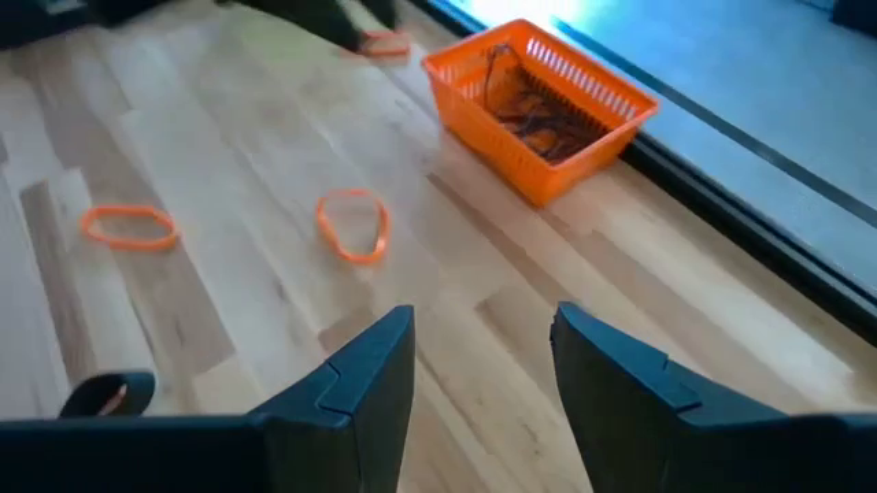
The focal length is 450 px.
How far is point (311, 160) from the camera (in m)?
0.36
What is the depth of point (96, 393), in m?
0.23
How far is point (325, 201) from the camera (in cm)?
34.0
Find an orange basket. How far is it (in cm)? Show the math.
Location: (470, 69)
Opposite edges: (480, 153), (573, 50)
Span in the image = sqrt((573 - 480)^2 + (153 - 50)^2) = 139 px
True span ≈ 11.6 cm
Depth = focal length * true span / span in the image = 450 * 11.6 / 139 = 37.6 cm
